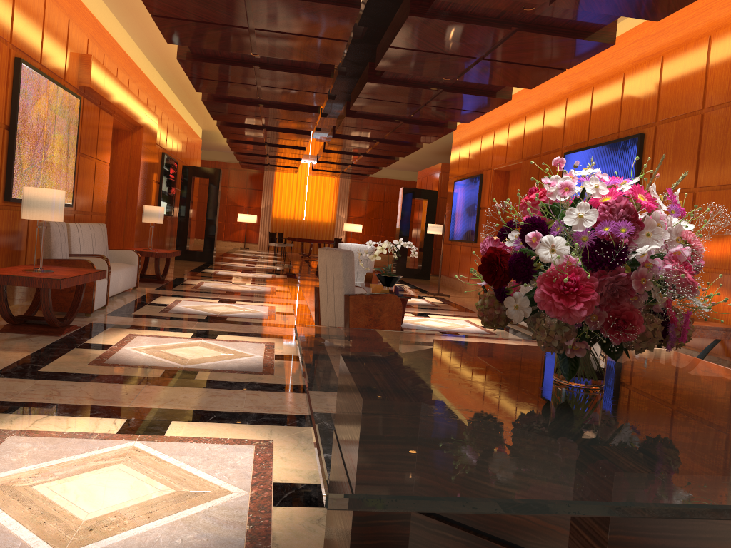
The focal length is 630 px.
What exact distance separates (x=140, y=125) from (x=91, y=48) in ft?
9.71

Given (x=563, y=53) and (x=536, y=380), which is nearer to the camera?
(x=536, y=380)

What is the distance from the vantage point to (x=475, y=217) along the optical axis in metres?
13.3

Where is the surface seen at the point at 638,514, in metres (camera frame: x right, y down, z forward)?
(0.42, 0.41, 0.97)

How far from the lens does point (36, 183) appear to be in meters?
7.06

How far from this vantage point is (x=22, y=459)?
2779 mm

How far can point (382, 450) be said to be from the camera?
1.11 metres

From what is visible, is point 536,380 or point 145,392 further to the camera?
point 145,392

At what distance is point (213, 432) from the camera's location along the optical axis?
3.35m

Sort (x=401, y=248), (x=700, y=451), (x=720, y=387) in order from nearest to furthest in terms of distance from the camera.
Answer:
(x=700, y=451) → (x=720, y=387) → (x=401, y=248)

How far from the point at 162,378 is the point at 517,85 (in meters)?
6.16

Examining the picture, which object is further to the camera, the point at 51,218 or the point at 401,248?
the point at 401,248

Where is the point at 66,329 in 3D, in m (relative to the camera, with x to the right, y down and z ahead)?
(-2.66, 0.72, 5.64)

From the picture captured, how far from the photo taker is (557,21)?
20.4ft

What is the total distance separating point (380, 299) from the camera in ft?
18.7

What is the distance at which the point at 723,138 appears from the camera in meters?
6.08

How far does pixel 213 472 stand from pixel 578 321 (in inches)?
76.1

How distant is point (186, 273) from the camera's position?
12824 mm

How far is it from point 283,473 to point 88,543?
0.94m

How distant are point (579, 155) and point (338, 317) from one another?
4915 millimetres

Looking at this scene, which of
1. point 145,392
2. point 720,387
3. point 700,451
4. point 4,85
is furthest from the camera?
point 4,85

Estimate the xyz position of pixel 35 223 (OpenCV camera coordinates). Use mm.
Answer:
(-3790, -287, 7260)

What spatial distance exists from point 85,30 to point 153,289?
3763mm
